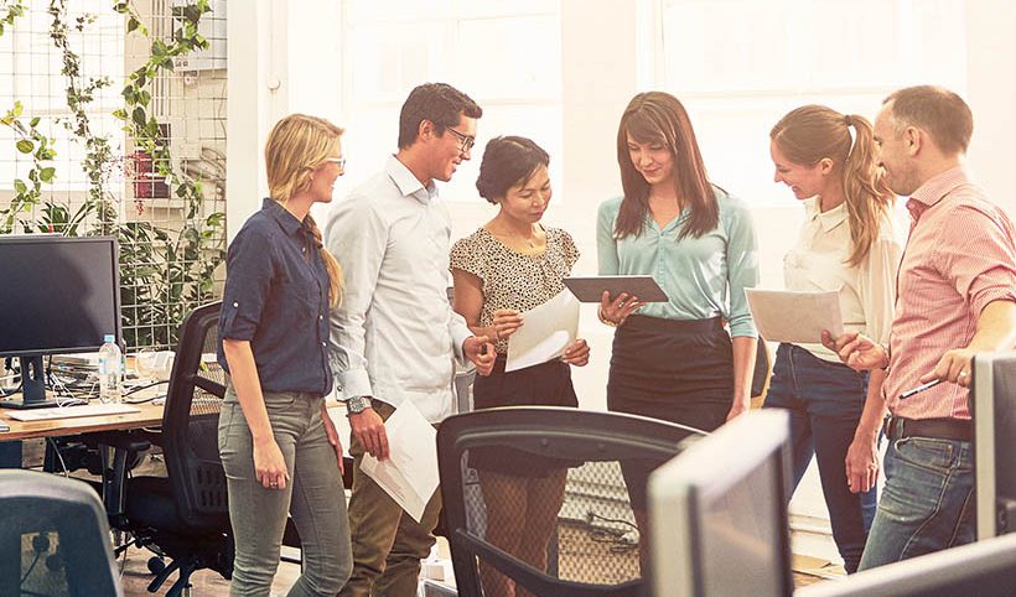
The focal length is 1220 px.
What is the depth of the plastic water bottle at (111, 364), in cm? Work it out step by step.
Opposite edges: (110, 334), (110, 404)
True size ~ 23.1 cm
Apparent size = 404 - 334 = 70 px
Depth = focal length * true size / apparent size = 1220 * 23.1 / 70 = 402.6 cm
